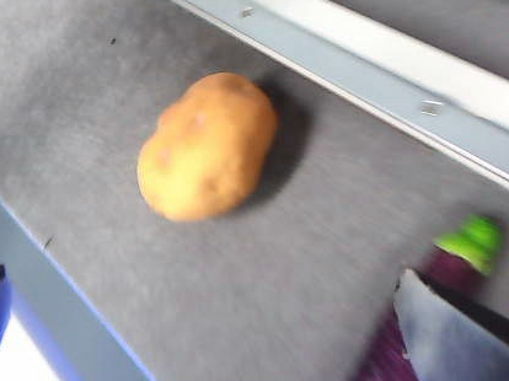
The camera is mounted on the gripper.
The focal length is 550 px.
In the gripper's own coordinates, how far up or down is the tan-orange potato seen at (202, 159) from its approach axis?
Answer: 1.2 inches down
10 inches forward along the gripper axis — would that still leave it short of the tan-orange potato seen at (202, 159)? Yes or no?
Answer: No
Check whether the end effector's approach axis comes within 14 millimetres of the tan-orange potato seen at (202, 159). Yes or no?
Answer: No
